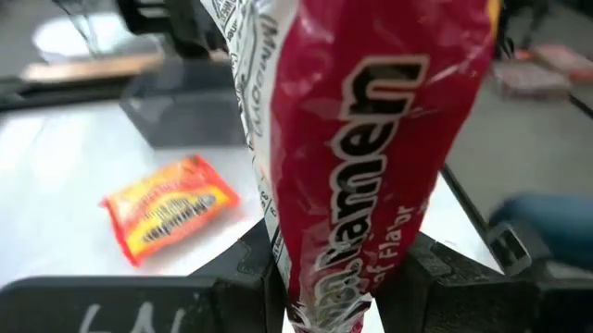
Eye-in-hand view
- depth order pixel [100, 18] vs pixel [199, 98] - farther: pixel [100, 18]
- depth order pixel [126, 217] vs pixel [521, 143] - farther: pixel [521, 143]
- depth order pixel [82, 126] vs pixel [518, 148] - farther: pixel [518, 148]
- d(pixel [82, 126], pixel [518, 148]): 191.1cm
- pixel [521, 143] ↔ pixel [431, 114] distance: 200.0cm
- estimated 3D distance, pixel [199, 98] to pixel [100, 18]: 111.3cm
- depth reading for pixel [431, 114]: 4.7cm
